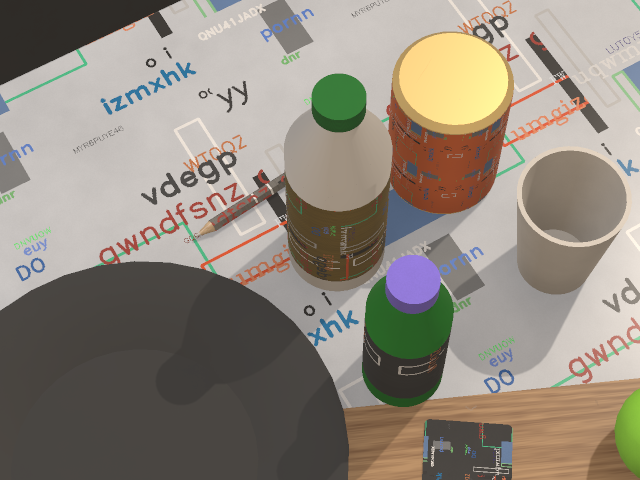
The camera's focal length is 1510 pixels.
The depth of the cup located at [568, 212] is 97 centimetres.
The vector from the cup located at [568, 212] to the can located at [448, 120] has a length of 12 centimetres.
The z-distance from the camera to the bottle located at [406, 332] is 84 centimetres.
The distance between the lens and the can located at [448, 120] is 90 centimetres.
